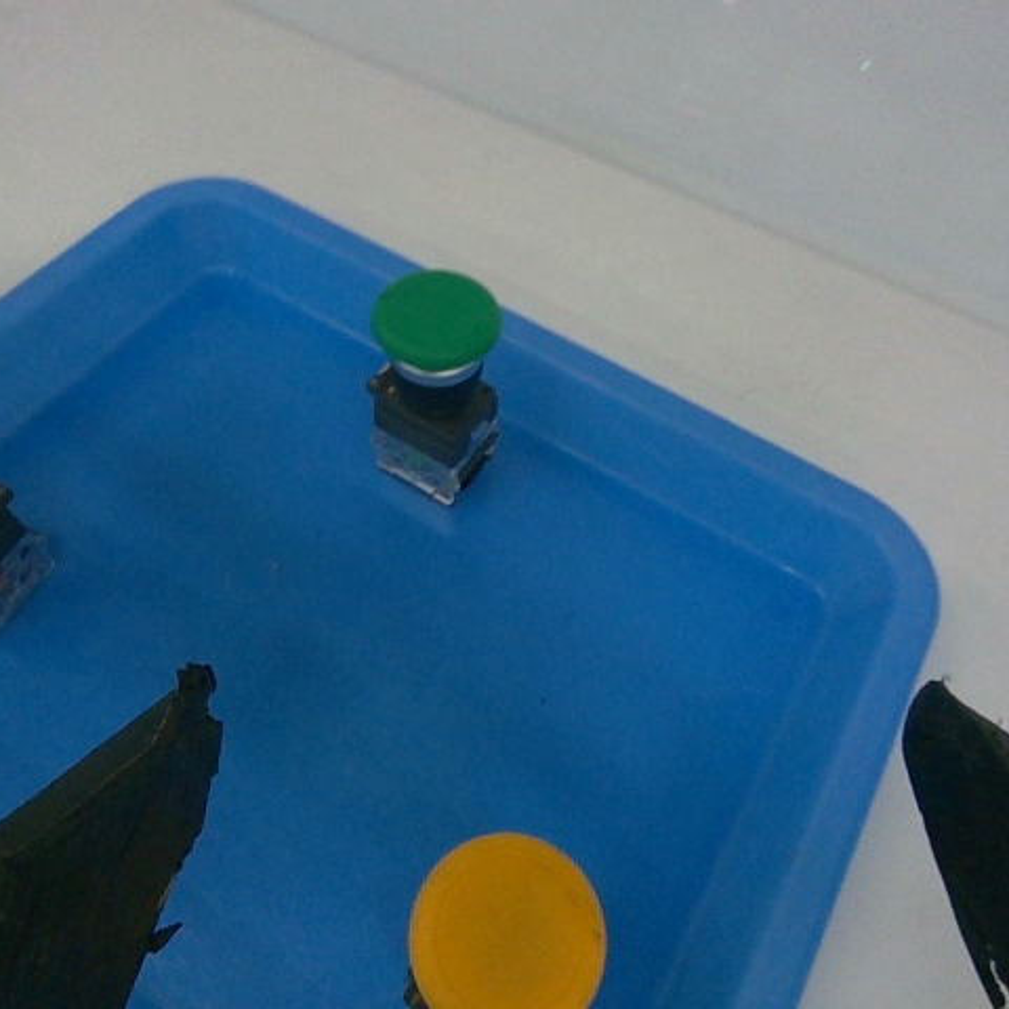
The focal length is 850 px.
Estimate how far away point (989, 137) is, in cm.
35.3
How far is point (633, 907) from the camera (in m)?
0.233
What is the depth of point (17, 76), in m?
0.422
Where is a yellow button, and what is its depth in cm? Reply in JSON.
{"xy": [505, 923], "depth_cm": 15.7}
